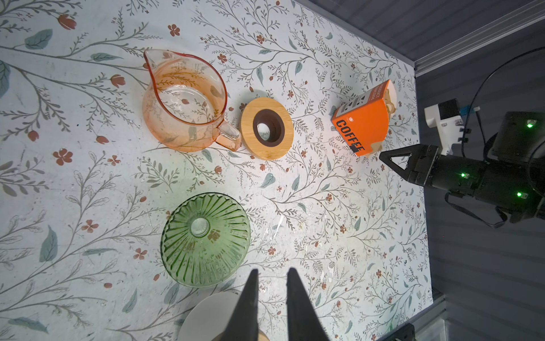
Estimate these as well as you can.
To get the orange box at pixel <360, 120> out of the picture by the shortest sideways route, do I slide it left or right? Format: JSON
Answer: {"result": "right"}
Suppose a half-photo thumbnail must exclude the amber pitcher. Which half, right or left, should it show? Format: JSON
Answer: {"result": "right"}
Would you need to add to the amber pitcher's x-coordinate to reach the centre's x? Format: JSON
Answer: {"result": "yes"}
